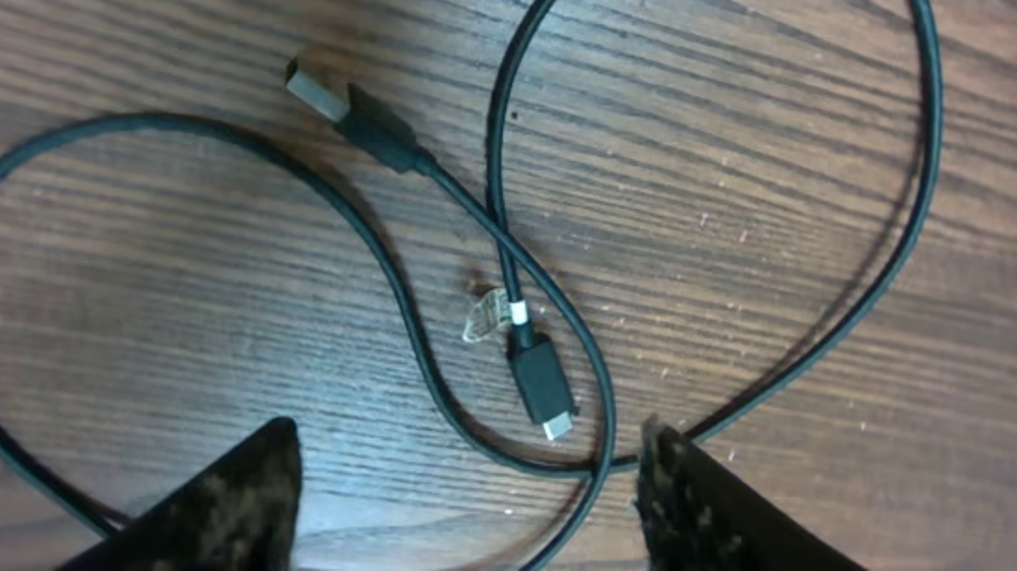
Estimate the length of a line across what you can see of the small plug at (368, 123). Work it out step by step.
Physical span ~ 3.5 cm
Edge pixels: (287, 69), (424, 161)
Span in pixels = sqrt((424 - 287)**2 + (161 - 69)**2) = 165 px
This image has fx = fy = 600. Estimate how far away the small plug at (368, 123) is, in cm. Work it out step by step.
Depth = focal length * physical span / span in pixels = 600 * 3.5 / 165 = 12.7 cm
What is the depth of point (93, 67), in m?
0.126
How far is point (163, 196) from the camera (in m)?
0.136
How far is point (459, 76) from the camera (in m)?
0.137
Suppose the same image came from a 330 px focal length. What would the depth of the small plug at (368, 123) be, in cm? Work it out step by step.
Depth = focal length * physical span / span in pixels = 330 * 3.5 / 165 = 7.0 cm
